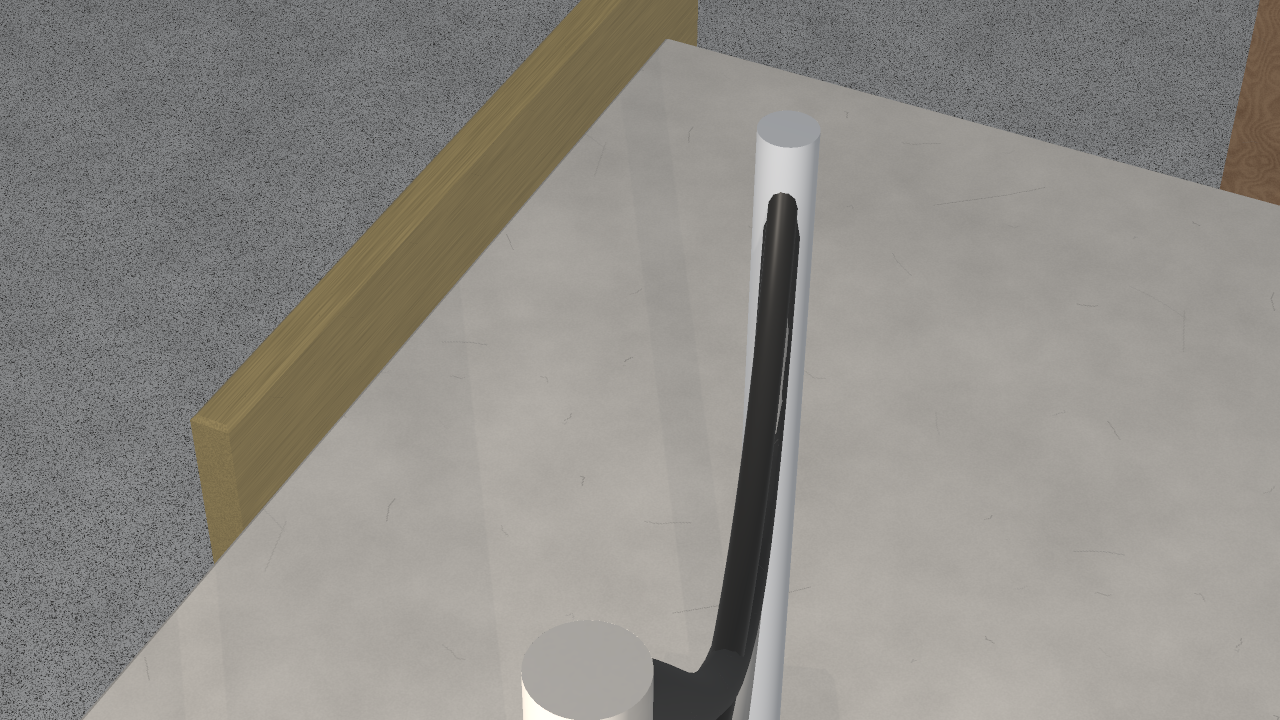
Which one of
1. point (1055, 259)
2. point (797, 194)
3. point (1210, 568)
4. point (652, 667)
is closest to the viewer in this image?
point (652, 667)

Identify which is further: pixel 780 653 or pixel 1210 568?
pixel 1210 568

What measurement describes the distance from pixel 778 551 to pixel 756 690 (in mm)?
54

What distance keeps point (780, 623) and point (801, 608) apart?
183 millimetres

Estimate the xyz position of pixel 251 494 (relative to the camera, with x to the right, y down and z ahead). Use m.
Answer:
(-0.300, 0.104, 1.792)

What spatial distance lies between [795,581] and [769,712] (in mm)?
170

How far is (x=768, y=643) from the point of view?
0.621m

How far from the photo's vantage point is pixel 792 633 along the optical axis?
79.1 cm

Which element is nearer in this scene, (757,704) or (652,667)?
(652,667)

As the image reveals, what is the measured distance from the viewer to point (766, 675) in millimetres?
630

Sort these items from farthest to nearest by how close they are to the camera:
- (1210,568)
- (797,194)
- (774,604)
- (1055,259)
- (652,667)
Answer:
1. (1055,259)
2. (1210,568)
3. (774,604)
4. (797,194)
5. (652,667)

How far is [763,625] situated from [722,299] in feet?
1.058

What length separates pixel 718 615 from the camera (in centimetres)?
47.5

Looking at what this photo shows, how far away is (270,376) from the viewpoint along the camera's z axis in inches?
69.79

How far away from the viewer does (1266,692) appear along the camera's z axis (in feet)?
2.534

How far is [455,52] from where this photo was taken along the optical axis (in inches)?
101.82

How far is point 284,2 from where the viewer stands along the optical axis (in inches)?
104.77

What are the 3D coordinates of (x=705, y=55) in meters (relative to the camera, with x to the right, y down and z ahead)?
(0.030, -0.138, 1.054)

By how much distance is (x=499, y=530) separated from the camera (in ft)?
2.714

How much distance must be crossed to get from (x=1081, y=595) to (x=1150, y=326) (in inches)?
5.97

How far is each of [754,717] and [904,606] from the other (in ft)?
0.561

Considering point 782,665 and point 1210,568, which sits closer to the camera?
point 782,665

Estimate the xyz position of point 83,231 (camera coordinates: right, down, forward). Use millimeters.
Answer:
(-562, -130, 2341)
